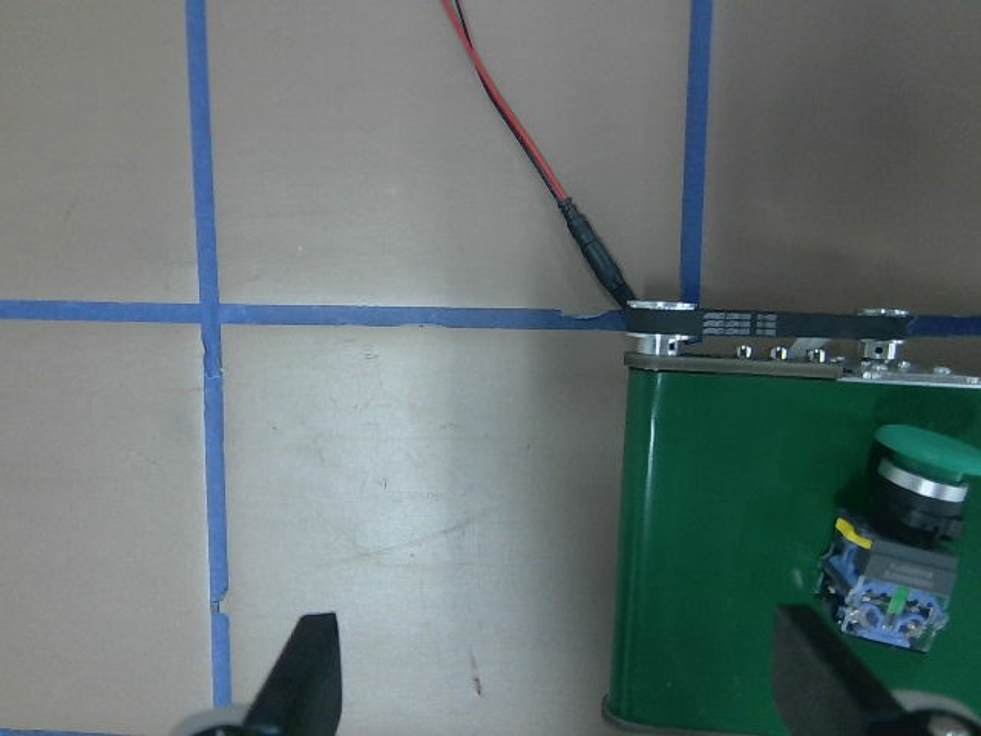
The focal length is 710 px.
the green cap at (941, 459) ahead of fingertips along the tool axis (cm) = 11.7
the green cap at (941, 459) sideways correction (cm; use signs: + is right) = 16.0
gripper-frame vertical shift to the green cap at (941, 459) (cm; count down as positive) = -1.0
